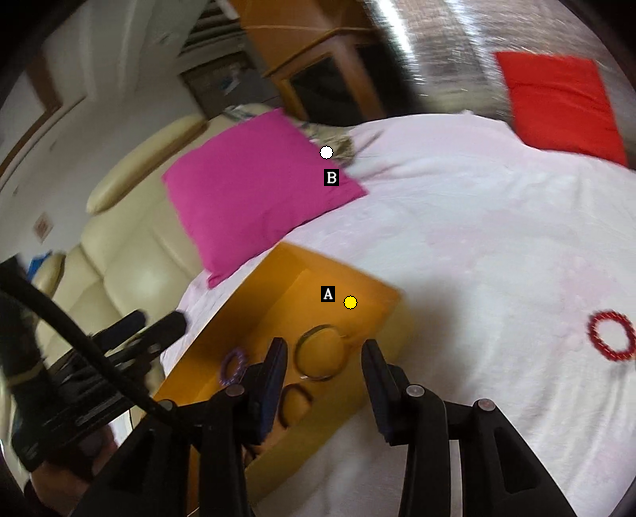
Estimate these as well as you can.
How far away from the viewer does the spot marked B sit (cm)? 53.0 cm.
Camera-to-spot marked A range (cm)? 26.8 cm.
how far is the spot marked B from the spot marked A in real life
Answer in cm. 42.4 cm.
